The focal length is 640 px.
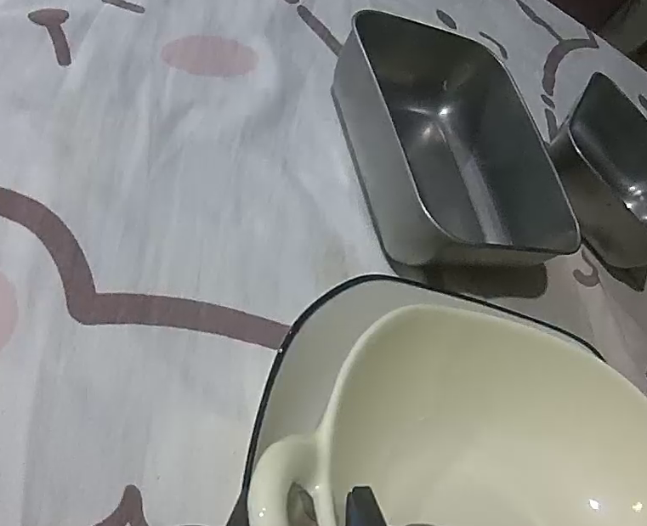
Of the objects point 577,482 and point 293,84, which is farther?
point 293,84

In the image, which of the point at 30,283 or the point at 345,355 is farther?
the point at 30,283

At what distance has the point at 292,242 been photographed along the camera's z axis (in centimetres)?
26.4

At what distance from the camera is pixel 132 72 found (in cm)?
26.7

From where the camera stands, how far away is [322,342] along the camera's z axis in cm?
18.1

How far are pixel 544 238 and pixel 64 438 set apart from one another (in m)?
0.238

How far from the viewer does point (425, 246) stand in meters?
0.264

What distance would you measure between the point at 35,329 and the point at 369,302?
110 mm

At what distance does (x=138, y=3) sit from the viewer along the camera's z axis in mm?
291

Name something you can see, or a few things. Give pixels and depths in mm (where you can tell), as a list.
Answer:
- bench (39, 144): 228 mm
- white plate (303, 382)
- cream bowl (490, 442): 208 mm

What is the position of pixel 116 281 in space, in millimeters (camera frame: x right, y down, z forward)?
(-73, 5, 218)

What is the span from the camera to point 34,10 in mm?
258

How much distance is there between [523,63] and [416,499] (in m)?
0.380

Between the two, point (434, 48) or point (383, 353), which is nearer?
point (383, 353)

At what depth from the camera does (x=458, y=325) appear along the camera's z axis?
19.8 cm

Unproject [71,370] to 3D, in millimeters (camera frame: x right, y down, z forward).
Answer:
(-82, 34, 195)

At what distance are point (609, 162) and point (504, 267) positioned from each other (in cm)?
19.1

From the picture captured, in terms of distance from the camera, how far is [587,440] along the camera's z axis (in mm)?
217
